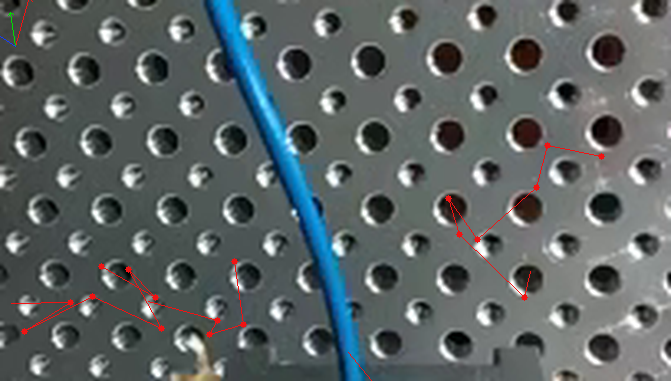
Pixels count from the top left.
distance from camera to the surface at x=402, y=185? About 10.6 inches.
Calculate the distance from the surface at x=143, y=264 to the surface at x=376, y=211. Around 2.8 inches, point to point.
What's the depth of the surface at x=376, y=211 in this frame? Somewhere near 10.9 inches.
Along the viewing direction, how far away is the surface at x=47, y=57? 11.1 inches.
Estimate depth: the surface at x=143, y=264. I'd estimate 11.5 inches.
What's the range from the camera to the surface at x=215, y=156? Depth: 11.0 inches.
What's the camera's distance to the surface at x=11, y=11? Maybe 11.1 inches.
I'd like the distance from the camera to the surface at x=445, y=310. It's 10.8 inches away.
